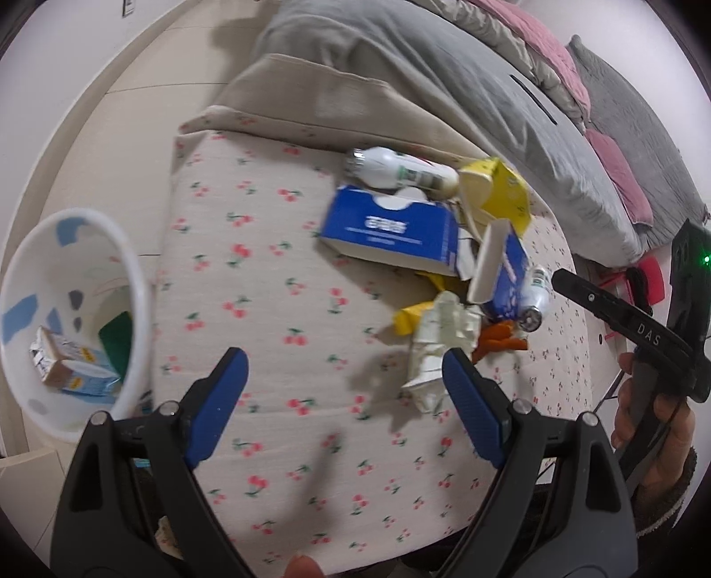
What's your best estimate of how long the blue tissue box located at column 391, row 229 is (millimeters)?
101 mm.
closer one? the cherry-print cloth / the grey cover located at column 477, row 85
The cherry-print cloth.
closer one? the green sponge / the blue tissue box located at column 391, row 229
The blue tissue box.
